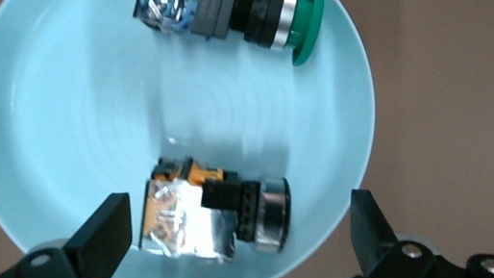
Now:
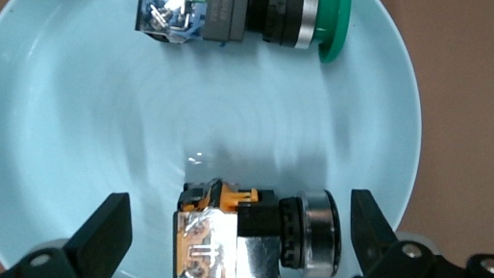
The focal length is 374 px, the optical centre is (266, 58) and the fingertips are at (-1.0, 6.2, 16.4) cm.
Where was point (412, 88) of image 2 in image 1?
[370, 97]
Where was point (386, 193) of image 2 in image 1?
[337, 188]
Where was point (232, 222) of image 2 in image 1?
[197, 195]
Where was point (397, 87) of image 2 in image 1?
[357, 94]
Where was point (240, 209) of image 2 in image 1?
[206, 184]
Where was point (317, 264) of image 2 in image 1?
[267, 239]
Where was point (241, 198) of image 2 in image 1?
[208, 175]
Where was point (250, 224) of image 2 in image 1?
[212, 198]
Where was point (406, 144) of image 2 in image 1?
[359, 147]
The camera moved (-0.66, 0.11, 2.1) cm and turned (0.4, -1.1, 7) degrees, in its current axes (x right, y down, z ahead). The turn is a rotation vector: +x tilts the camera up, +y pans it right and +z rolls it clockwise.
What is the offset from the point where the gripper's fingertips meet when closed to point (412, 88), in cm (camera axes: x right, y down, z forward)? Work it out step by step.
In image 1: (370, 97)
Lens distortion: small
With the camera's turn undone = (370, 97) rotated by (-0.4, 1.1, -7) degrees = (382, 86)
Parallax in x = 382 - 412 = -30 px
Pixels from centre = 382 - 266 = 116 px
Depth = (focal length × move right - pixels from centre × move ahead) / parallax = (374 × (-0.66) - 116 × 2.1) / (-30) = (-246.84 - 243.6) / (-30) = -490.44 / (-30) = 16.3 cm
Right of the camera = (x - centre x) × depth / focal length = (412 - 266) × 16.3 / 374 = 6.4 cm
Down from the camera = (y - centre y) × depth / focal length = (88 - 58) × 16.3 / 374 = 1.3 cm
From the fingertips = (right, down, depth) - fingertips = (6.4, 1.3, 16.3) - (-1.0, 6.2, 16.4) = (7.4, -4.9, -0.1) cm
Between the fingers? no
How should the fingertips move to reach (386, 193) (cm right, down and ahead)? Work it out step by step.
In image 1: (337, 188)
Lens distortion: small
With the camera's turn undone = (337, 188) rotated by (-0.4, 1.1, -7) degrees = (360, 181)
Parallax in x = 360 - 386 = -26 px
Pixels from centre = 360 - 266 = 94 px
Depth = (focal length × move right - pixels from centre × move ahead) / parallax = (374 × (-0.66) - 94 × 2.1) / (-26) = (-246.84 - 197.4) / (-26) = -444.24 / (-26) = 17.1 cm
Right of the camera ≈ 5.6 cm
Down from the camera ≈ 6.3 cm
From the fingertips = (right, down, depth) - fingertips = (5.6, 6.3, 17.1) - (-1.0, 6.2, 16.4) = (6.6, 0.1, 0.7) cm
Between the fingers? no
